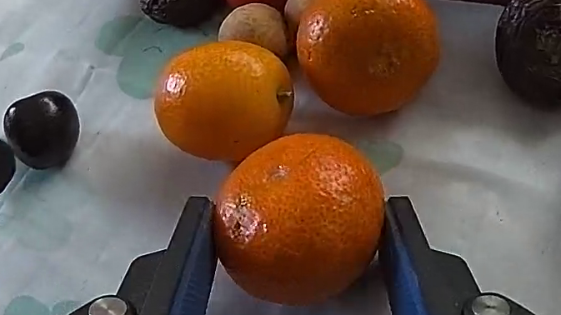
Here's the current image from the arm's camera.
gripper opening for the mandarin located at <298, 215>:
0.04 metres.
the mandarin located at <298, 215> depth (from camera):
0.10 metres.
the dark ball located at <43, 121> depth from viewpoint:
0.15 metres.
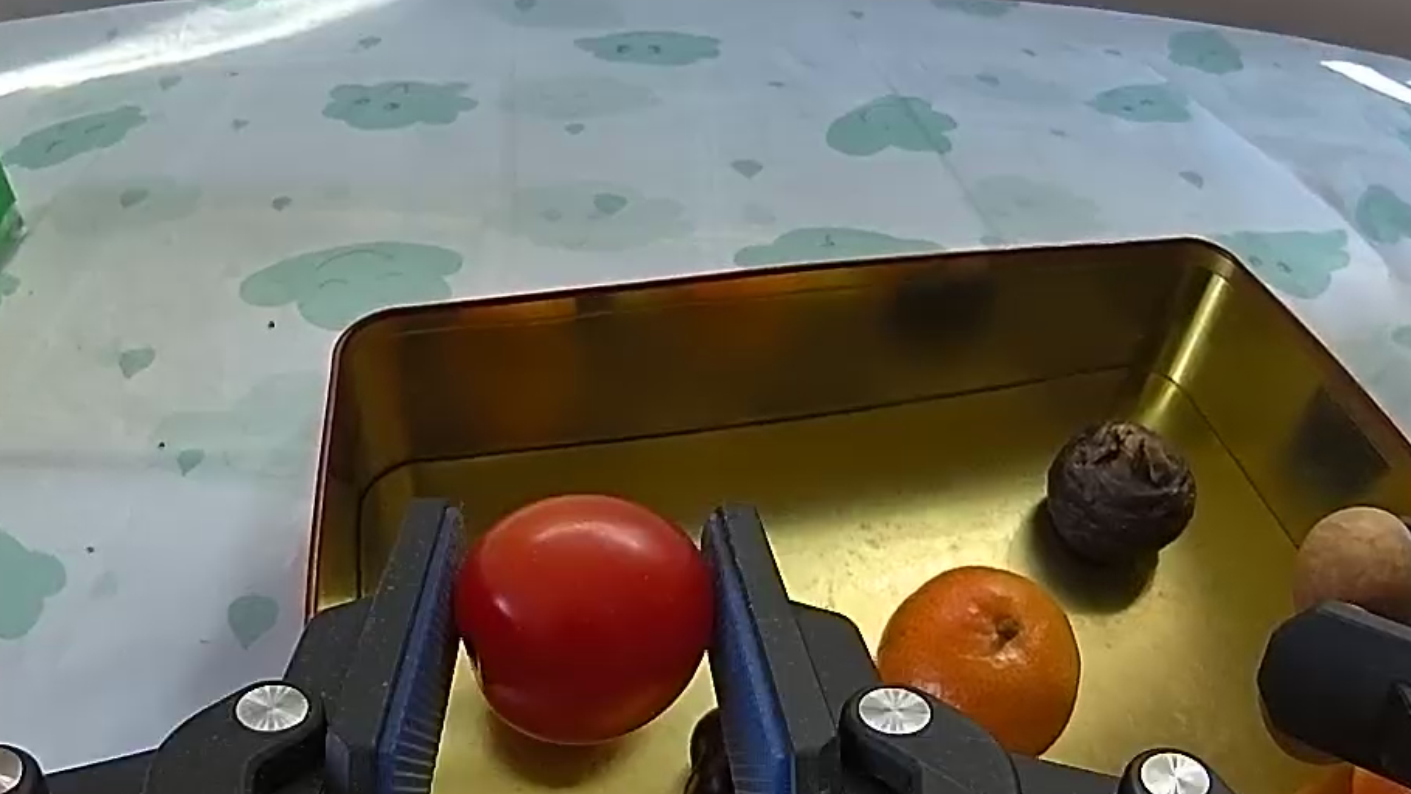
gripper opening for the red tomato:
0.03 metres.
the red tomato depth (from camera):
0.10 metres.
the dark wrinkled round fruit located at <1120, 492> depth from viewpoint:
0.19 metres.
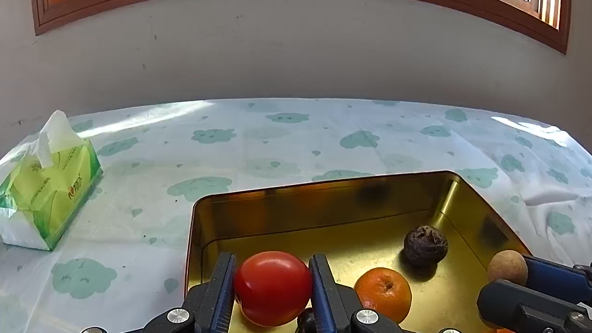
the red tomato located at <271, 282> depth (from camera):
0.10 metres.
the green tissue pack depth from viewpoint:
0.20 metres.
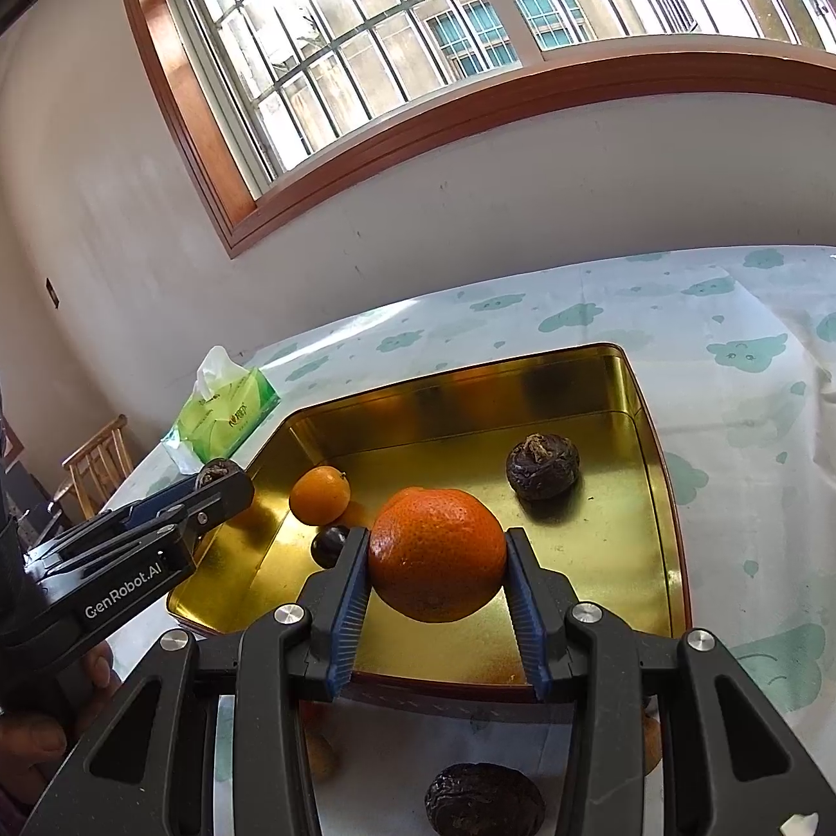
the big orange located at <437, 552> depth (from camera):
0.10 metres.
the smaller orange fruit located at <319, 498> depth from viewpoint:
0.23 metres.
